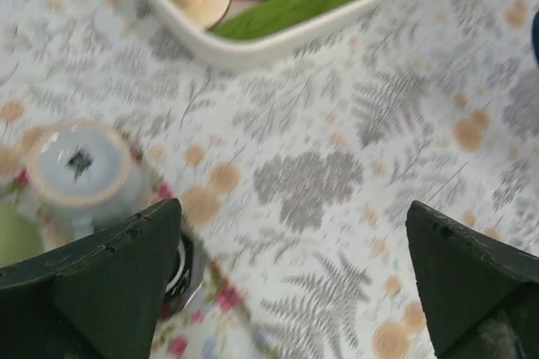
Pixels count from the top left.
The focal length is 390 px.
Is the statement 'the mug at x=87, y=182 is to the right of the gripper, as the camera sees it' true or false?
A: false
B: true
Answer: A
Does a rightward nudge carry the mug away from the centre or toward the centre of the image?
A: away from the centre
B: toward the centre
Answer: B
